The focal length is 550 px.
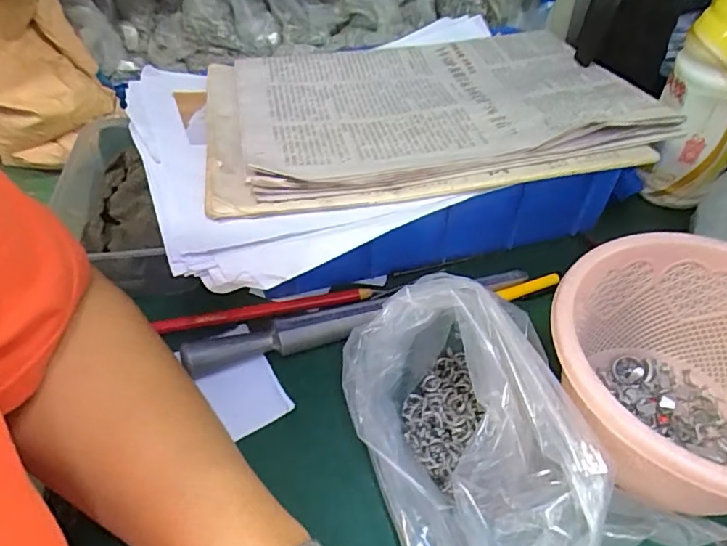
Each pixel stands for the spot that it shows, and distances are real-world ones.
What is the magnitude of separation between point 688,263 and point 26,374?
343 mm

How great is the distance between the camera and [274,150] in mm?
344

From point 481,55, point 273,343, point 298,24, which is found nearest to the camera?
point 273,343

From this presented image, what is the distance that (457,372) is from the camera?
340mm

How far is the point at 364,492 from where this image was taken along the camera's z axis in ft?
0.988

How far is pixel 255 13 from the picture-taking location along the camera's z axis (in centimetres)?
255.8

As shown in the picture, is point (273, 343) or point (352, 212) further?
point (273, 343)

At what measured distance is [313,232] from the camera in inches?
11.88

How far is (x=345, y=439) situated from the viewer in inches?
12.57

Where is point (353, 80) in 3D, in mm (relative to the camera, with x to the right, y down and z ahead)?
(-8, -148, 422)

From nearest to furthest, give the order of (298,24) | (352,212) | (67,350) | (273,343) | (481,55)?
1. (67,350)
2. (352,212)
3. (273,343)
4. (481,55)
5. (298,24)

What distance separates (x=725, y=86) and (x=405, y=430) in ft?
1.058

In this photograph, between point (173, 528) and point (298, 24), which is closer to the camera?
point (173, 528)

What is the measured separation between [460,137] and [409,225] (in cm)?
8.0

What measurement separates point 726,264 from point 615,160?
8.6 cm

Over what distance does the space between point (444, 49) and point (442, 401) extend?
1.005 feet

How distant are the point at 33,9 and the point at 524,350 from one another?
218.6cm

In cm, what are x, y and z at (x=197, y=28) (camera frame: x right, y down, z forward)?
(-68.9, -101.4, 227.9)

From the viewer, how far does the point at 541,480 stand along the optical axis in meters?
0.245

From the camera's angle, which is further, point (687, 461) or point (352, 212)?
point (352, 212)

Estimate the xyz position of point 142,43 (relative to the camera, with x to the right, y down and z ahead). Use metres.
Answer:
(-0.915, -0.948, 2.274)

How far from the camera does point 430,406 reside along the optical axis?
320mm

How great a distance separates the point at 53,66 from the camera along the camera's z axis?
1.826 m
